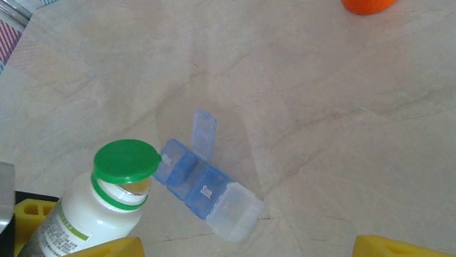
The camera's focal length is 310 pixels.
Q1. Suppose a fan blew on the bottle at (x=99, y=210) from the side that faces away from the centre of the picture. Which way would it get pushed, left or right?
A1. right

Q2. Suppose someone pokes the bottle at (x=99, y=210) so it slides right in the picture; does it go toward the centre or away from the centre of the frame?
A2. toward the centre

